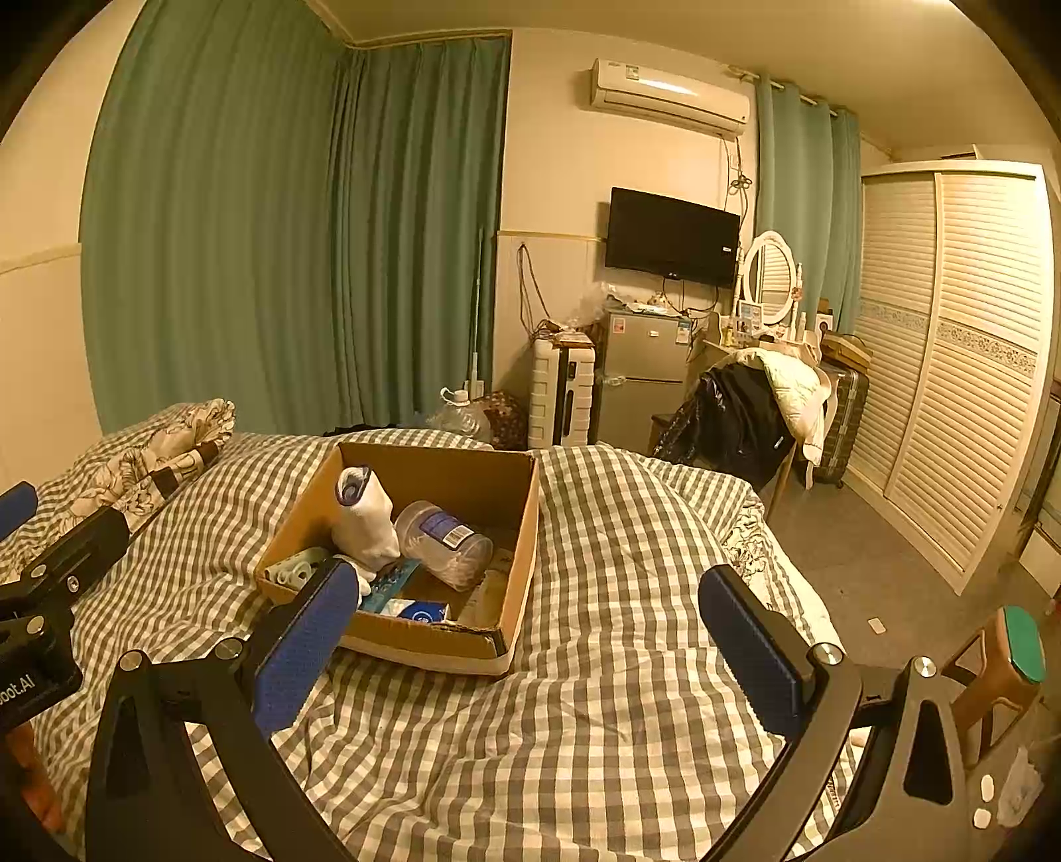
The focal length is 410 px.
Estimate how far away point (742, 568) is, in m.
0.474
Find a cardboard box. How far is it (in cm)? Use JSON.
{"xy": [488, 489], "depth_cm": 42.1}
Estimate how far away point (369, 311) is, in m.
2.087
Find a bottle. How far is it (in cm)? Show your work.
Location: (432, 537)
Edge pixels: (426, 567), (457, 518)
Size in the image = √((457 − 426)² + (567 − 518)²) = 58 px
Actual size ≈ 5.7 cm
Distance = focal length × actual size / size in the image = 410 × 5.7 / 58 = 40.3 cm
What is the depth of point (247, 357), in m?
1.297
